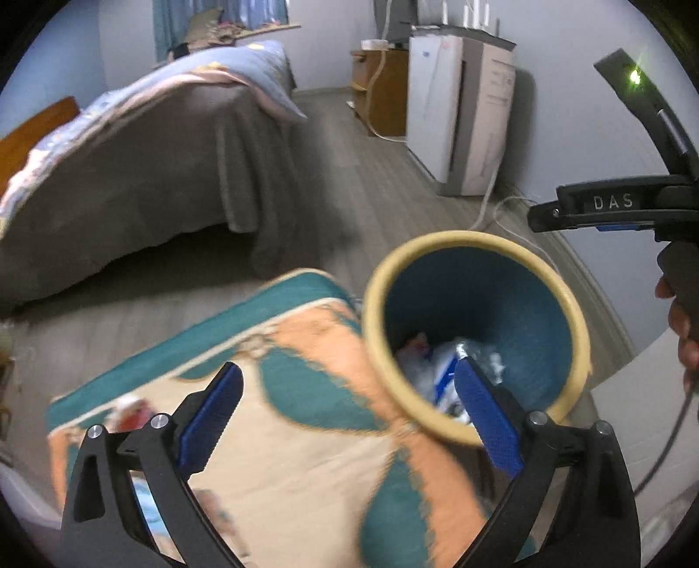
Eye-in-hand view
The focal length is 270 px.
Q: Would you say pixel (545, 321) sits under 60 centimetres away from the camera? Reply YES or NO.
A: YES
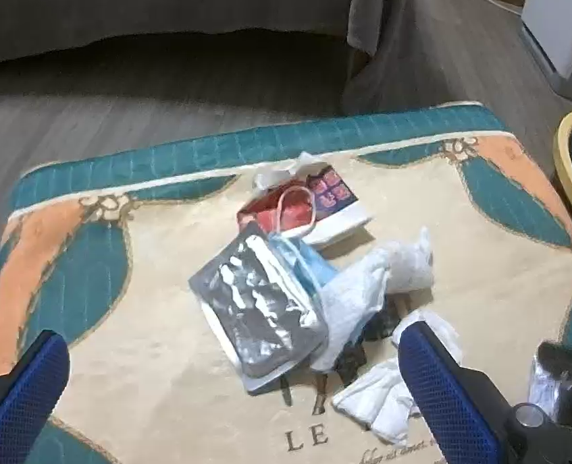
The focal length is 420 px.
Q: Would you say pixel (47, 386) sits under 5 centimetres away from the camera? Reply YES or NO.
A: NO
